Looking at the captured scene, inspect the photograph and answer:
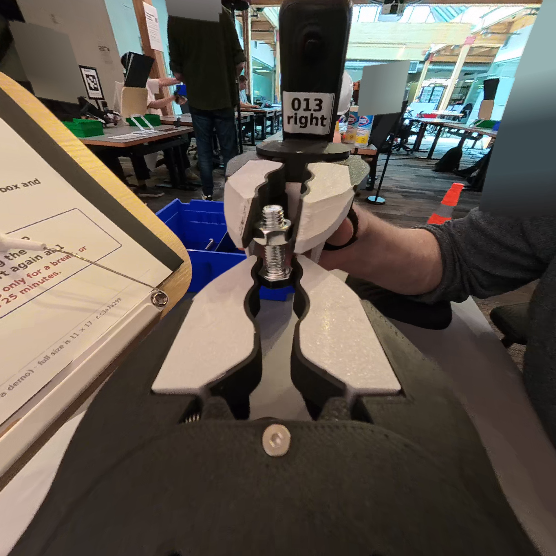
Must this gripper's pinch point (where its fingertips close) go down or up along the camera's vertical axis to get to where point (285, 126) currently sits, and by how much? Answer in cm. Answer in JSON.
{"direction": "up", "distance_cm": 11.6}

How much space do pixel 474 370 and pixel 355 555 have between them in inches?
16.05

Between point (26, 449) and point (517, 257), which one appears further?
point (517, 257)

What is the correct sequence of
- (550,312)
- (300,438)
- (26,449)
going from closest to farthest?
(300,438)
(26,449)
(550,312)

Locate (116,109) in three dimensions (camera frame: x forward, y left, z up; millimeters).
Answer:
(2620, 1813, 1891)

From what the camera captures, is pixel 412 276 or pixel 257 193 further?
pixel 412 276

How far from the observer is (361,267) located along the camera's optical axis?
0.962 ft

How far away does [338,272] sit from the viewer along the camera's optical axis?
0.499 meters

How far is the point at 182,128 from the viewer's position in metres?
2.493

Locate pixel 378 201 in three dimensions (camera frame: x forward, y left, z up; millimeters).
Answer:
(2882, -1236, 950)

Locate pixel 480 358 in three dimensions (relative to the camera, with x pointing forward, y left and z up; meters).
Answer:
(0.347, -0.302, -0.120)

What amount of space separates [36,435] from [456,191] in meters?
1.671

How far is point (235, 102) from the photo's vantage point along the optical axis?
7.150 ft

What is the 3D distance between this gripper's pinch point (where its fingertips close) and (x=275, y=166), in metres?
0.062

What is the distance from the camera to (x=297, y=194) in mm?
176

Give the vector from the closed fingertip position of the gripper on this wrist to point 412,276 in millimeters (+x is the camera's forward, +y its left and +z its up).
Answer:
(176, -184, -9)

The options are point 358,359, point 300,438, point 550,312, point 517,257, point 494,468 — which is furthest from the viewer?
point 517,257

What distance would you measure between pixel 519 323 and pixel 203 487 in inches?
19.25

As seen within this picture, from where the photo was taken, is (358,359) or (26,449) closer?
(358,359)

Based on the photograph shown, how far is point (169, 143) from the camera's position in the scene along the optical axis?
2.343m

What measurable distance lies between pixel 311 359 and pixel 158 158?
4.239 m

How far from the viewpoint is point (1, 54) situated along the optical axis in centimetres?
433.1

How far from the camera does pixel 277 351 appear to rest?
34.4 cm

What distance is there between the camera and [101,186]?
0.196 meters

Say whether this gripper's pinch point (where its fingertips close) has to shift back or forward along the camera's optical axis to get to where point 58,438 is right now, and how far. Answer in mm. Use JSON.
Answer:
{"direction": "forward", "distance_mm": 104}

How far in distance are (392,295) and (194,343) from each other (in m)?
0.404

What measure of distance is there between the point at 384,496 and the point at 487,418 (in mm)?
359
